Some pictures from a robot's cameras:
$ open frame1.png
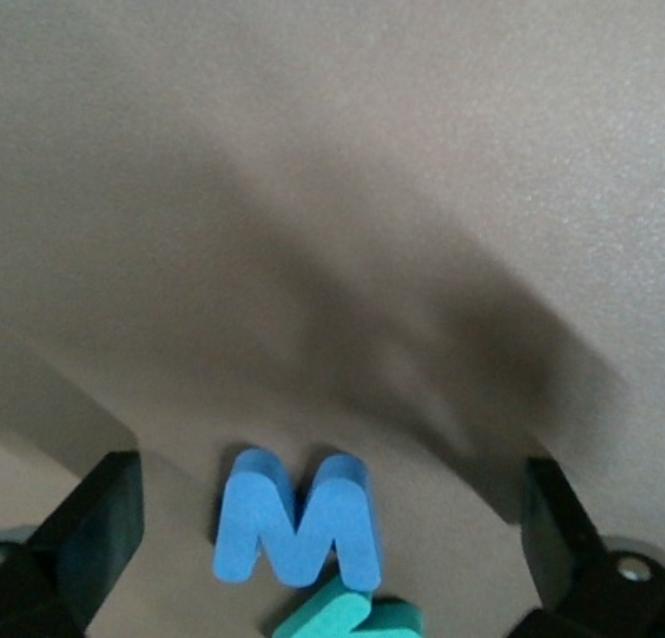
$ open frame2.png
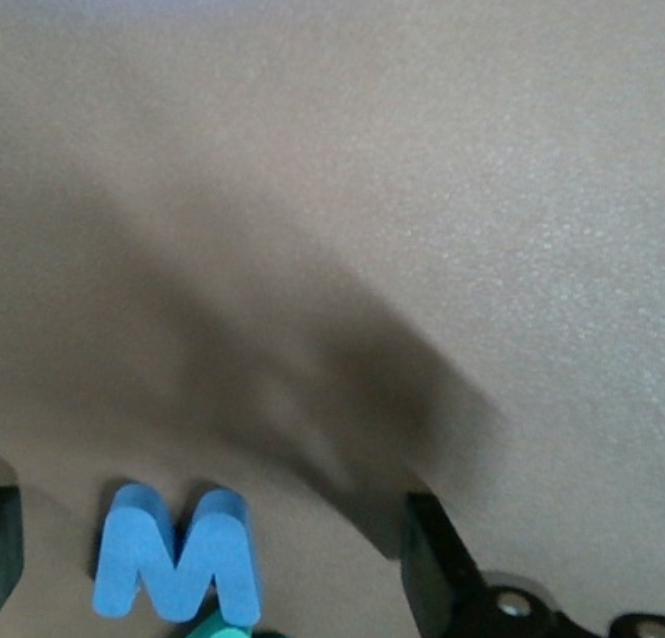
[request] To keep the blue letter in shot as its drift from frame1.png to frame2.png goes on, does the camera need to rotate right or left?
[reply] left
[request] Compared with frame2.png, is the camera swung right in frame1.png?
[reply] no
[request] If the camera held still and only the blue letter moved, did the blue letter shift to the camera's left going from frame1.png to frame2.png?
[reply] yes
